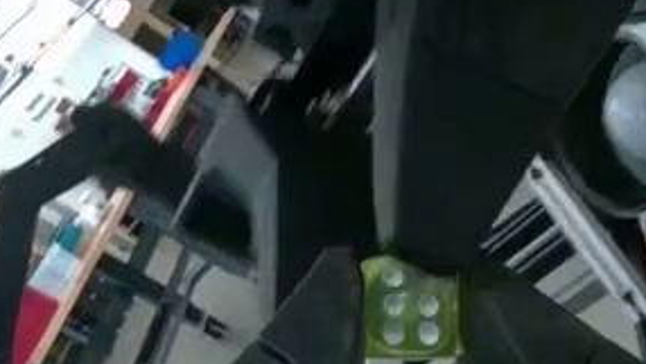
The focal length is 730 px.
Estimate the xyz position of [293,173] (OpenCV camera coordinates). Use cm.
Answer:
(-0.8, -0.2, 18.8)

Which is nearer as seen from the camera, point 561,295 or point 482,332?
point 482,332

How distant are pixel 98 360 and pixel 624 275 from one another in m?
3.78

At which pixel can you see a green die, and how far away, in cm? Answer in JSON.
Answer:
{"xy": [411, 310], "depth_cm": 10.3}

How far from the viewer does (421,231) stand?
0.367 feet

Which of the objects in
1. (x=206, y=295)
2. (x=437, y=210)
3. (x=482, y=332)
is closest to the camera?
(x=482, y=332)

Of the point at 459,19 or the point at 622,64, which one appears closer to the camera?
the point at 459,19

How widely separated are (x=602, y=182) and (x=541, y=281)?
0.26 meters

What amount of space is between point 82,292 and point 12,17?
2.60 m

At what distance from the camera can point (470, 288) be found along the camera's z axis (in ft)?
0.31

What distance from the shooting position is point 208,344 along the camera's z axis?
4136 millimetres

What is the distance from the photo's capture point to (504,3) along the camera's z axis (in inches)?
4.84

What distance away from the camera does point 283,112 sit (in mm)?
187

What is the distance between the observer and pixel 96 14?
219.69 inches

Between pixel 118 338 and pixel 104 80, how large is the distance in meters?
2.22

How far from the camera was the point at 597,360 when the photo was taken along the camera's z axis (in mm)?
71

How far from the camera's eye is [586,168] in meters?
0.44

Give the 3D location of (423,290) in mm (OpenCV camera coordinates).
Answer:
(14, 15, 105)
